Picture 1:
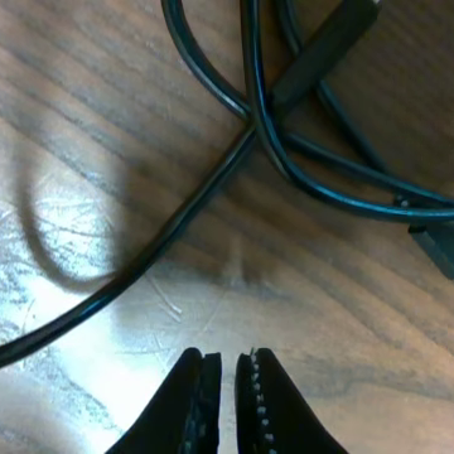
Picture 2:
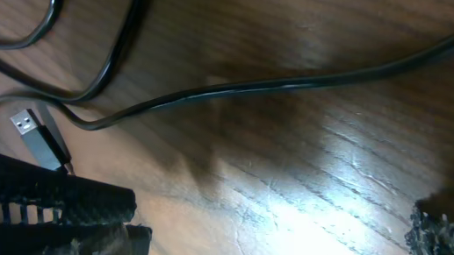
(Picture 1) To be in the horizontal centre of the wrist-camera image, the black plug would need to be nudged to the left.
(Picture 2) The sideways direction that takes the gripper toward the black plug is left.
